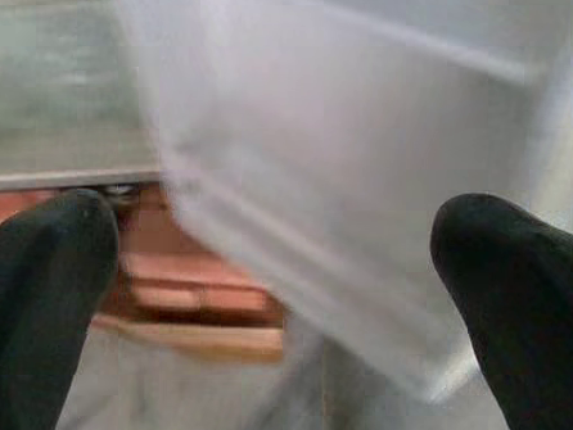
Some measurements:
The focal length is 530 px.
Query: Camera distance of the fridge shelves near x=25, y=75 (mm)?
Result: ~744 millimetres
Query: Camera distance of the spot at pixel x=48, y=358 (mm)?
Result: ~72 millimetres
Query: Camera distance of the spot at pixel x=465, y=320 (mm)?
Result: ~99 millimetres
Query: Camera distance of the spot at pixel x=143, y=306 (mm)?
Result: ~829 millimetres
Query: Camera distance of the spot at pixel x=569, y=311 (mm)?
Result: ~69 millimetres
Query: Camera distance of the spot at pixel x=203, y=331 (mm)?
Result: ~818 millimetres
